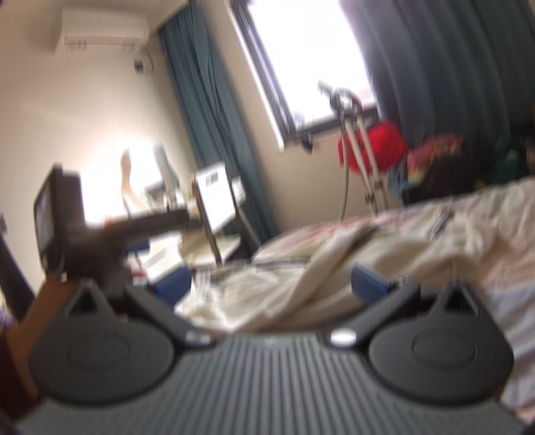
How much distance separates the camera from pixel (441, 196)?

0.97 m from the camera.

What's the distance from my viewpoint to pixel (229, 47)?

Somewhere near 1.73 m.

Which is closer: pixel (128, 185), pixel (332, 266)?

Pixel (332, 266), it seems.

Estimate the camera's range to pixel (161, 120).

Maybe 1.84 m.

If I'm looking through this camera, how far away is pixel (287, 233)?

Maybe 2.13 m.

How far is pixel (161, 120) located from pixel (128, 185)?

0.71 m or so.

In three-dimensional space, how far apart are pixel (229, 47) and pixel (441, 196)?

My estimate is 1.88 m.

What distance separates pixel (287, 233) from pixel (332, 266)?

My estimate is 1.68 m.

